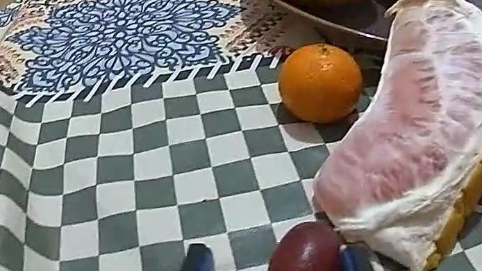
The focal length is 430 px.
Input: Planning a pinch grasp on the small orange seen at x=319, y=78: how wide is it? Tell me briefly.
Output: Something like 0.032 metres.
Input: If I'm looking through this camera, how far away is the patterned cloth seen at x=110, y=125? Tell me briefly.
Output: Roughly 0.171 metres from the viewpoint.
